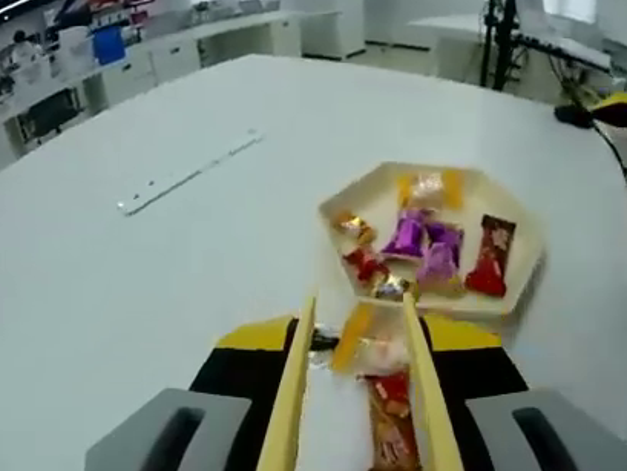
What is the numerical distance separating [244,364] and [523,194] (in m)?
0.391

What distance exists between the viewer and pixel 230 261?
0.315m

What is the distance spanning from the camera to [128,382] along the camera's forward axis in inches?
8.55

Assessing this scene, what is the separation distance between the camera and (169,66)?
1.965m

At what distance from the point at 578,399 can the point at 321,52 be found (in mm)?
4518

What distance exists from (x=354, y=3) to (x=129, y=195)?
4368 millimetres

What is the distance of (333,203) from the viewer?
1.060 feet

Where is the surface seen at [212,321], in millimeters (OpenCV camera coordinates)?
(-87, 75, 264)

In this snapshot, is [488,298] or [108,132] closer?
[488,298]

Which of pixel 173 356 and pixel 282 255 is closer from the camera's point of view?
pixel 173 356

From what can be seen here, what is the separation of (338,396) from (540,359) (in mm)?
157

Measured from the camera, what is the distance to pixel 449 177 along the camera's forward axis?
1.104 feet

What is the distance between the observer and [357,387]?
0.212m

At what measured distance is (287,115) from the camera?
0.576 meters

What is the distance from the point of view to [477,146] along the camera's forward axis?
440 mm

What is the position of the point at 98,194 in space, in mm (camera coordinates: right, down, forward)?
(-343, -48, 430)

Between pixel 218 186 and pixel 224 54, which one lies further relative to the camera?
pixel 224 54

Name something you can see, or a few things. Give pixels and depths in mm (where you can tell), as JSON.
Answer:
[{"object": "yellow candy", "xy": [368, 349], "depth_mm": 214}, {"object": "tray", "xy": [514, 286], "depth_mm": 228}, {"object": "tripod stand", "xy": [505, 32]}, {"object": "red bar", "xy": [391, 431], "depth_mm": 172}, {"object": "round white table", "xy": [69, 278]}]
